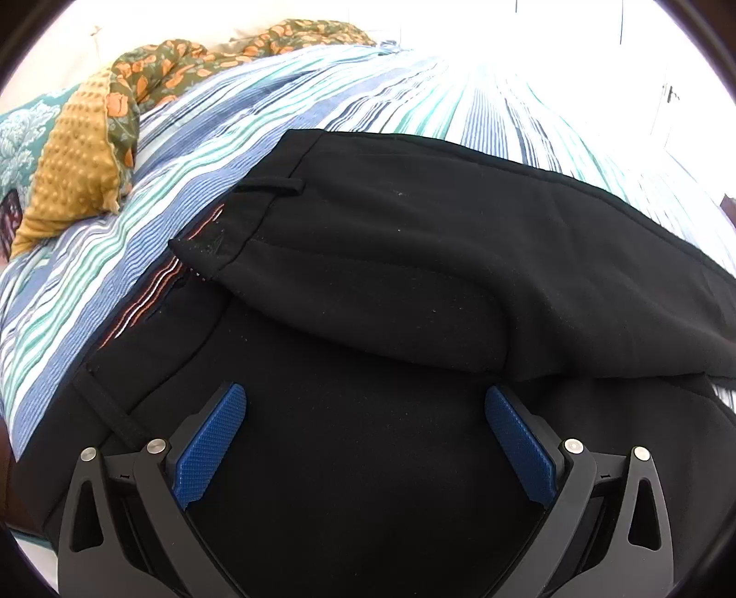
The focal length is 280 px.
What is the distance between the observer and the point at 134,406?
0.086 metres

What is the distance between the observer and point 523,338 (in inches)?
3.59

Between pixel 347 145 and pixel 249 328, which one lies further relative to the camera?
pixel 347 145

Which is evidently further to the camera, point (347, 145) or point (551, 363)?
point (347, 145)

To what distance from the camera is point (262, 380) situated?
4.03 inches

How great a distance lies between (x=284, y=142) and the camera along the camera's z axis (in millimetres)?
194

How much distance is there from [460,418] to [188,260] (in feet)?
0.448

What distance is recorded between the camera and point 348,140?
0.627 ft

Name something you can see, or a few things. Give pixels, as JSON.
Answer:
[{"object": "mustard dotted cushion", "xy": [74, 161]}, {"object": "orange-flowered cloth", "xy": [183, 69]}]

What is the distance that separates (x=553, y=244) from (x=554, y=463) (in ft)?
0.385

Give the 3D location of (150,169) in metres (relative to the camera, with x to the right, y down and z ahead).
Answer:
(-0.269, -0.168, 0.248)

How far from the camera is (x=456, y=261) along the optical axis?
101 mm

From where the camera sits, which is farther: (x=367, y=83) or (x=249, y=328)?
(x=367, y=83)

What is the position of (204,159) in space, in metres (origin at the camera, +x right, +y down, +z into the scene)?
(-0.166, -0.148, 0.229)

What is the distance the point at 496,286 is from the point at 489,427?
0.174ft

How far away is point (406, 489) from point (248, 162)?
10.36 inches

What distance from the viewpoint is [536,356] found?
0.296 ft

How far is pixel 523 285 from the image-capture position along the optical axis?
0.094 meters
